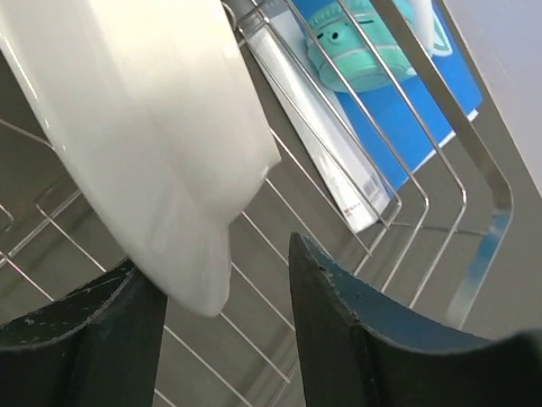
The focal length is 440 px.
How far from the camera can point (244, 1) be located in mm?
327

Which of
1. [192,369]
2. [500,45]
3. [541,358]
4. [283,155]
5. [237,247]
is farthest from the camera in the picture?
[500,45]

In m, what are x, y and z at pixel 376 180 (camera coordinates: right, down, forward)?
(0.093, -0.021, 0.398)

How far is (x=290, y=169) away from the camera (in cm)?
35.5

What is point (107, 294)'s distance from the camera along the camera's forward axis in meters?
0.09

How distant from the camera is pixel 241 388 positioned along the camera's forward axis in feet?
1.05

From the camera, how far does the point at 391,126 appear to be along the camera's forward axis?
16.49 inches

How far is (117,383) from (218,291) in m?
0.05

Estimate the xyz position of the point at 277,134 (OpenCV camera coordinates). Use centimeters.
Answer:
(0.5, -5.5, 35.1)

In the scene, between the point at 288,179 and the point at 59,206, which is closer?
the point at 59,206

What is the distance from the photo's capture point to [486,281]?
496 mm

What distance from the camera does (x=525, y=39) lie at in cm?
46.8

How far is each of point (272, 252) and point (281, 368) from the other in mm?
88

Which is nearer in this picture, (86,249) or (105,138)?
(105,138)

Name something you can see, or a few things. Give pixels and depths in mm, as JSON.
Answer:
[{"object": "upright white plate", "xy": [128, 78], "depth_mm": 94}]

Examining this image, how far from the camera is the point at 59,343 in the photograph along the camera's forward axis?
0.200 ft

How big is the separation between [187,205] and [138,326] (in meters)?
0.03

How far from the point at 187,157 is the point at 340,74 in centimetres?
24.3
